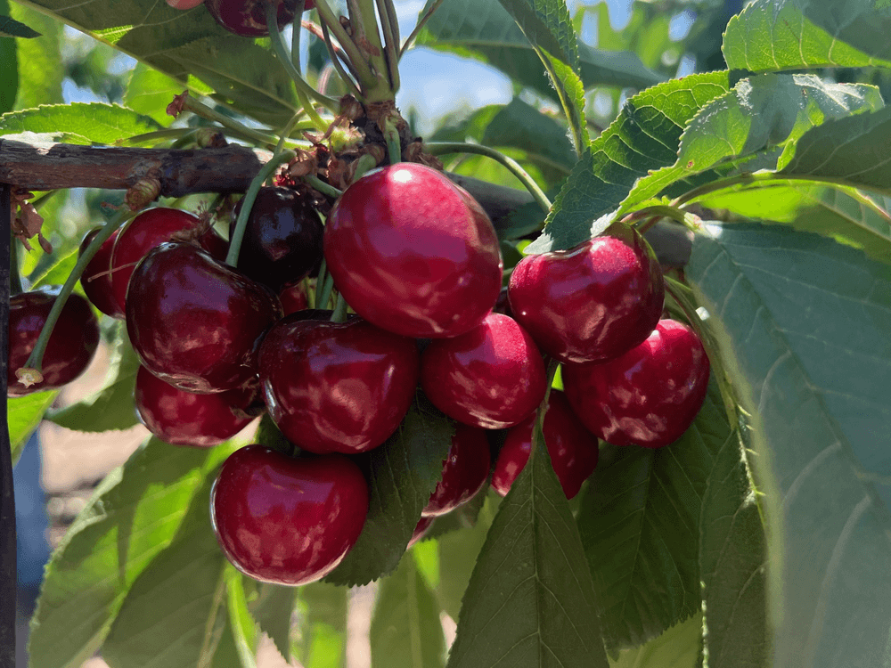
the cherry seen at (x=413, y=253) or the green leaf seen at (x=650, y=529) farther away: the green leaf
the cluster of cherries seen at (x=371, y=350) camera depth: 144 mm
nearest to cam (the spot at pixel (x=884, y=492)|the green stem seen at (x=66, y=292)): the spot at pixel (x=884, y=492)
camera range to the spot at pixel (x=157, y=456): 215 mm
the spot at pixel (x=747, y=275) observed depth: 139 mm
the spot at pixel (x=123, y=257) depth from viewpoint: 177 mm
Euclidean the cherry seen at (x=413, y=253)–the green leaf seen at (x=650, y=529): 79 mm
